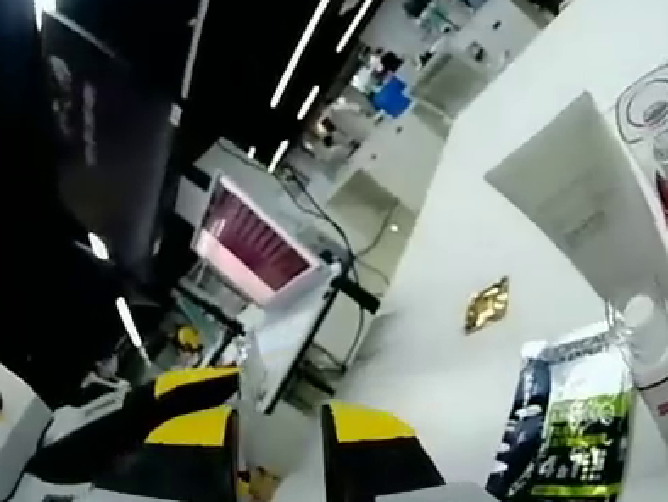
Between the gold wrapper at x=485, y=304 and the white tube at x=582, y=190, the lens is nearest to the white tube.
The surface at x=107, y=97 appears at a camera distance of 16.6 in.
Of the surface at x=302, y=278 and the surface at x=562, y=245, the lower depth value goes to the surface at x=562, y=245.
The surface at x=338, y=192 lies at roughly 146.0 in from the camera.
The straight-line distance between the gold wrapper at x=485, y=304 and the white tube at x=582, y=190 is 12.0 in.
